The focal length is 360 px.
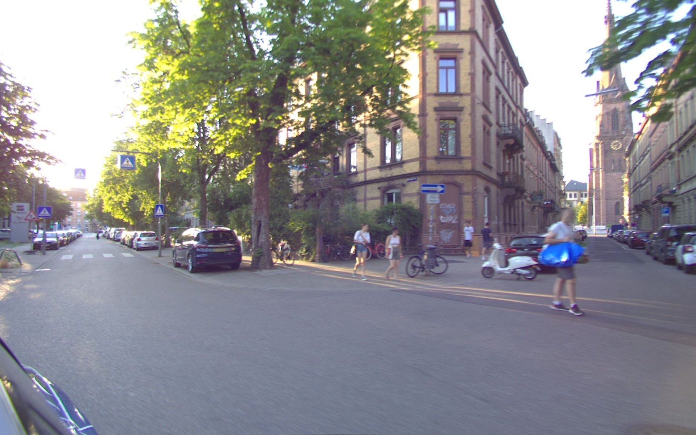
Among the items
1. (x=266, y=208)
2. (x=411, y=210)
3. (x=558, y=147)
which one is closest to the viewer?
(x=266, y=208)

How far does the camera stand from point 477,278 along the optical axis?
1168cm

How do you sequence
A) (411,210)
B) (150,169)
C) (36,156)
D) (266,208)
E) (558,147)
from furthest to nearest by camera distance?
1. (558,147)
2. (150,169)
3. (411,210)
4. (36,156)
5. (266,208)

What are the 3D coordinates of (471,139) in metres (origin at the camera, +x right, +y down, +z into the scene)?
(7.26, -4.21, 20.31)

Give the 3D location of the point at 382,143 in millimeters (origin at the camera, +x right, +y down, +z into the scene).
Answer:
(2564, -4519, 23216)

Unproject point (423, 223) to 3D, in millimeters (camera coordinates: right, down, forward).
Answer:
(4497, 369, 20103)

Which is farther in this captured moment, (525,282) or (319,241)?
(319,241)

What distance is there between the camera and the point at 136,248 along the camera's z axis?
28.0m

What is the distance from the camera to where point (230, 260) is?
44.1 ft

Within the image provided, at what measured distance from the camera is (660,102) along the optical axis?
5.93 meters

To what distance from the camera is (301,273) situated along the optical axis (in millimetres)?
12891

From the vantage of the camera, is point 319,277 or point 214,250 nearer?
point 319,277

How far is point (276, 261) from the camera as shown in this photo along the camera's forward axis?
17879 mm

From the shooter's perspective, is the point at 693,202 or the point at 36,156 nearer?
the point at 36,156

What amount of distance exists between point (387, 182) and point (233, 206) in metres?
12.6

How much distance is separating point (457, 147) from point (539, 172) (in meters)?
32.1

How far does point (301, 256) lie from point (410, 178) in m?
8.12

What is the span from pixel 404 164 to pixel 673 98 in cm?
1565

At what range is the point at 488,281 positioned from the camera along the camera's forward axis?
11.2 m

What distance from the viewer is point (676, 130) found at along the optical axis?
31.9 meters

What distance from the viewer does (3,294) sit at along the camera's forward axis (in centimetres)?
847

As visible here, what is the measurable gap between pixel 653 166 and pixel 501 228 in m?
33.3

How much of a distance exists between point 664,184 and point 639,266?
1293 inches
